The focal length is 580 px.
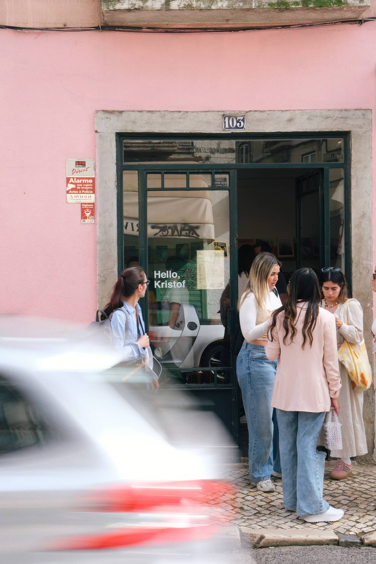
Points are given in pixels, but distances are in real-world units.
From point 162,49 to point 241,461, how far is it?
4279 millimetres

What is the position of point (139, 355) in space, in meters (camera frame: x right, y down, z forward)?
(-0.37, 0.55, 4.32)

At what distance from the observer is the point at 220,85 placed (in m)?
5.87

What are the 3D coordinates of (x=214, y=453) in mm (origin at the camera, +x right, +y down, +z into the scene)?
(268, 1758, 5910)

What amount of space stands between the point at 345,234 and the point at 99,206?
2555 millimetres

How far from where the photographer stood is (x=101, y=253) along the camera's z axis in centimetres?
579

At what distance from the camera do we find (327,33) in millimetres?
5918

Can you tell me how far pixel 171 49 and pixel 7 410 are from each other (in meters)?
4.81

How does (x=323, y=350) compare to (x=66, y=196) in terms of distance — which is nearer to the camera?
(x=323, y=350)

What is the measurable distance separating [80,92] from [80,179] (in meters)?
0.89

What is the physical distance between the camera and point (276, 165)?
6.00 metres

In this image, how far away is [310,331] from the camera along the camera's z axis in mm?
4195

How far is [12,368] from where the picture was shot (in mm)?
2020

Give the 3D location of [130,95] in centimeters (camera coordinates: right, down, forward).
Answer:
(-59, -189, 583)

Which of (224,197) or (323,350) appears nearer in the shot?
(323,350)

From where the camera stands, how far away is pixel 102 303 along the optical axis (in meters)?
5.82

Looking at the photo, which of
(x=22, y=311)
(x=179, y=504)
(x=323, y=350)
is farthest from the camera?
(x=22, y=311)

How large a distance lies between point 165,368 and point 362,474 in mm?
2182

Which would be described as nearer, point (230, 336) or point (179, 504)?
point (179, 504)

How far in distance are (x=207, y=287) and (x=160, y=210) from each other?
0.94 m

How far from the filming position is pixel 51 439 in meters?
1.97

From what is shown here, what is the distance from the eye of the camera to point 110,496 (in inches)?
76.0

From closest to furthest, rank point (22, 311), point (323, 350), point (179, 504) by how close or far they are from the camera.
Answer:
point (179, 504) → point (323, 350) → point (22, 311)
